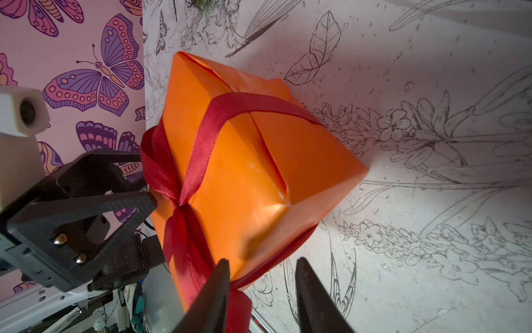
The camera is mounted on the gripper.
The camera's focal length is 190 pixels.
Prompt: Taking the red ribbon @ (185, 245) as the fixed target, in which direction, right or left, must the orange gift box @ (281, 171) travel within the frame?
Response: left

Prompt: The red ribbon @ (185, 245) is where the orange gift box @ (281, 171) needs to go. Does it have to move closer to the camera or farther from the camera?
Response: farther

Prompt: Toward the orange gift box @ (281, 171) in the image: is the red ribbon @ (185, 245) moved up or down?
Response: up

